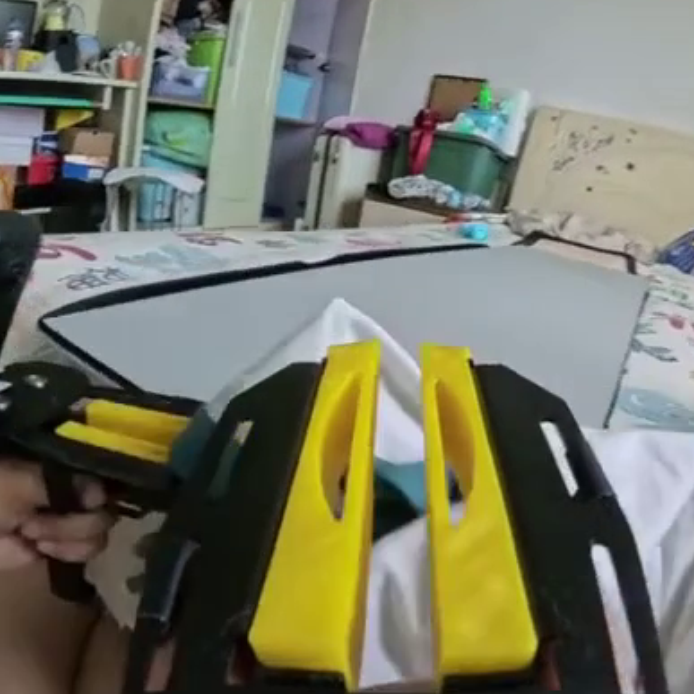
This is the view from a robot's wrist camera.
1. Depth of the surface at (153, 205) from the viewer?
Around 341 cm
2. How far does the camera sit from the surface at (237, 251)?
Around 114 cm
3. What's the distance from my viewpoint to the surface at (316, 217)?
Around 361 cm
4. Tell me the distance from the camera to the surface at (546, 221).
Around 252 cm
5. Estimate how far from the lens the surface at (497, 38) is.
Around 301 cm
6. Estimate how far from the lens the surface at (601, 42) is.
Around 261 cm
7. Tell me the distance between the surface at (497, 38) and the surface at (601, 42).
Around 73 cm
